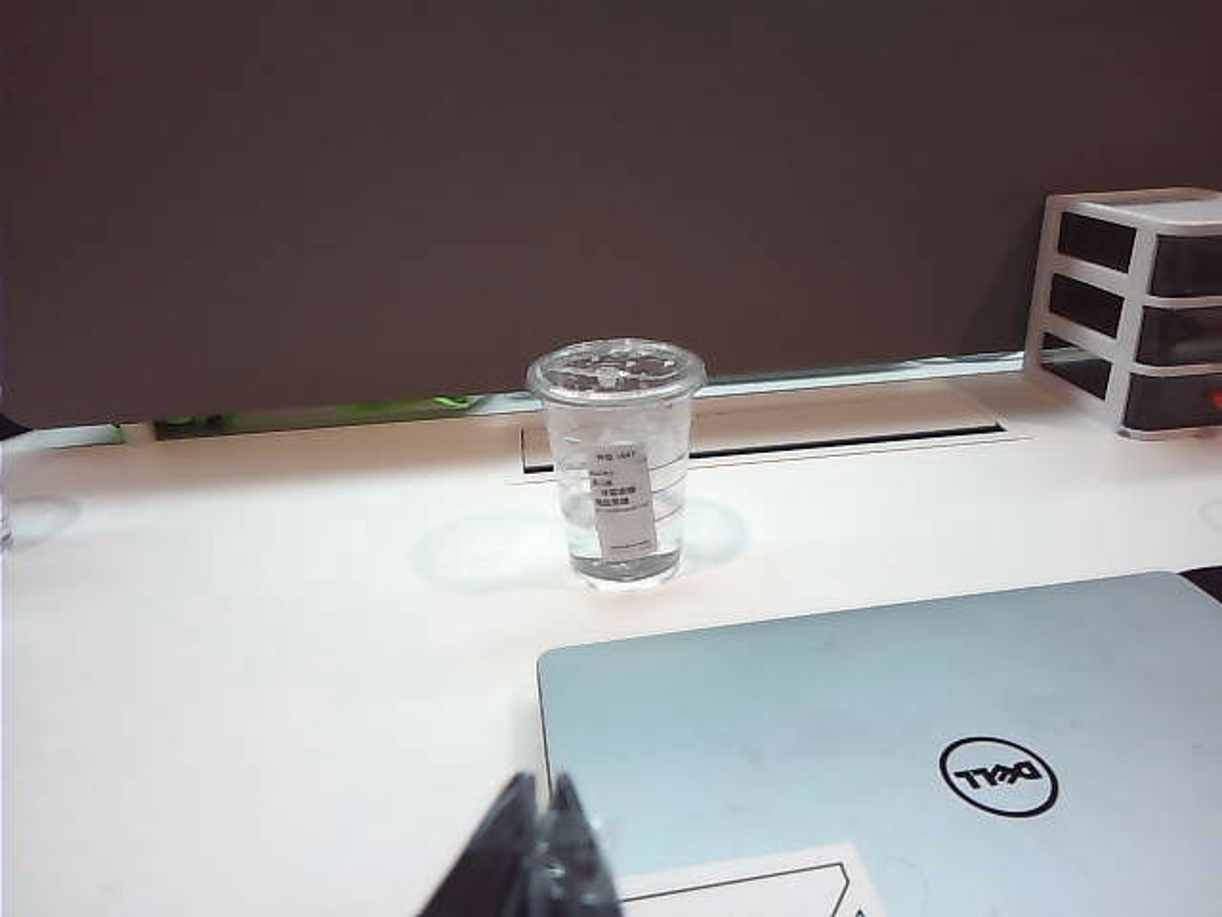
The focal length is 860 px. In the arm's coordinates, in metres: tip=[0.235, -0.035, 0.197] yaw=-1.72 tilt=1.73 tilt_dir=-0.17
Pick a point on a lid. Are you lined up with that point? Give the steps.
Lid: at (898, 747)
Where the gripper would land, going straight down: below the image
Offset right in the image ~ 0.102 m
Offset up in the image ~ 0.196 m
Image right, in the arm's axes = (cos(yaw), sin(yaw)) = (cos(-1.72), sin(-1.72)) = (-0.149, -0.989)
Image up, in the arm's axes = (-sin(yaw), cos(yaw)) = (0.989, -0.149)
Move = offset right * image right + offset up * image up = 0.102 * (-0.149, -0.989) + 0.196 * (0.989, -0.149) = (0.179, -0.130) m
New position = tip + move = (0.235, -0.035) + (0.179, -0.130) = (0.414, -0.165) m
Distance to move = sqrt(0.179**2 + (-0.130)**2) = 0.221 m
Lined up (within 0.02 m)? 0.221 >= 0.02, so no
